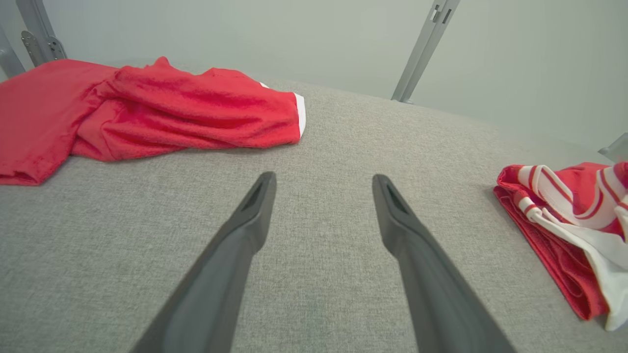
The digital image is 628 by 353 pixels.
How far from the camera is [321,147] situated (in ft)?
0.834

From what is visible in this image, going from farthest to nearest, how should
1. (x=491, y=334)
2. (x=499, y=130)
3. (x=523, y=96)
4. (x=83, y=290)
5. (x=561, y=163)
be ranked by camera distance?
(x=523, y=96)
(x=499, y=130)
(x=561, y=163)
(x=83, y=290)
(x=491, y=334)

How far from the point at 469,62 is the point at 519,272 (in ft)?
2.174

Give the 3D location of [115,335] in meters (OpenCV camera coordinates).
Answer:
(-0.105, 0.088, 0.120)

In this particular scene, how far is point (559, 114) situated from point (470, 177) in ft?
2.717

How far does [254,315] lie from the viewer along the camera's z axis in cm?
14.0

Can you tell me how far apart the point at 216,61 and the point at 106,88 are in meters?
0.503

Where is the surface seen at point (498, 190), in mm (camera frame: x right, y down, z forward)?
(202, 23, 256)

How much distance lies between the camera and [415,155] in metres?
0.281

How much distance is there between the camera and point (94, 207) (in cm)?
16.2

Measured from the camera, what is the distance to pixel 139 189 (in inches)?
7.01

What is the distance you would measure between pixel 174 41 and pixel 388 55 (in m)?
0.560

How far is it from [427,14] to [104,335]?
30.10 inches

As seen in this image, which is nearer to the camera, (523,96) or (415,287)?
(415,287)

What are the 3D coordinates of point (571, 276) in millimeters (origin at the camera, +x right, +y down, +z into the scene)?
(219, 90, 189)

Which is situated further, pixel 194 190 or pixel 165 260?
pixel 194 190

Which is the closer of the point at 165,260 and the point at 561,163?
the point at 165,260

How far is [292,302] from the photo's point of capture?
0.149 metres

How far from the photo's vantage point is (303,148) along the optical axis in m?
0.248

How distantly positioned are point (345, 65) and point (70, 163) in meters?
0.613

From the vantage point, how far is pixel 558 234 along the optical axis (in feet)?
0.645

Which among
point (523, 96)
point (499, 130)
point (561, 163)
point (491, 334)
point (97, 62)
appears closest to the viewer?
point (491, 334)

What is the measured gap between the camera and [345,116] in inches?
12.47
